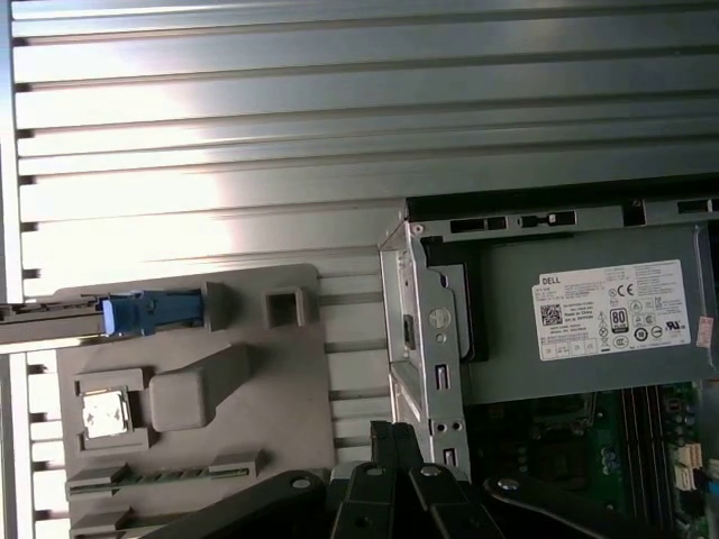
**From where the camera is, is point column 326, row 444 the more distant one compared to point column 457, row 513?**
Yes.

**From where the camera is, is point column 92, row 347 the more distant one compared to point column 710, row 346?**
Yes.

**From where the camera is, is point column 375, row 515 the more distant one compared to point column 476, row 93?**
No.

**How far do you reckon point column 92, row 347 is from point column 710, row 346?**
The real-world distance between point column 92, row 347 and point column 710, row 346 is approximately 16.6 inches.

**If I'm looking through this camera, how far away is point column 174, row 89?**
The distance from the camera to point column 174, row 89 is 14.8 inches.

